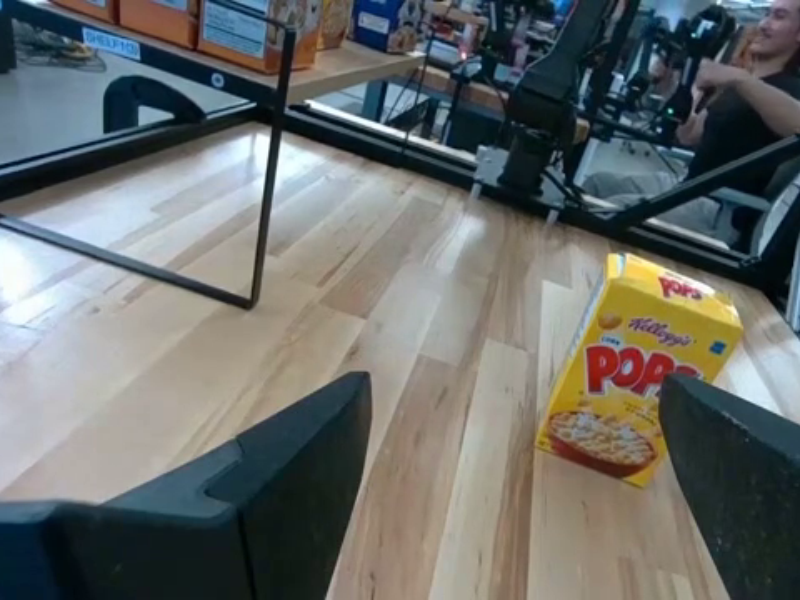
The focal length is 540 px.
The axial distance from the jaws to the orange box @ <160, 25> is 24 centimeters.
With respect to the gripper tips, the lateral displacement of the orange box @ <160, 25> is 19 centimeters to the left.
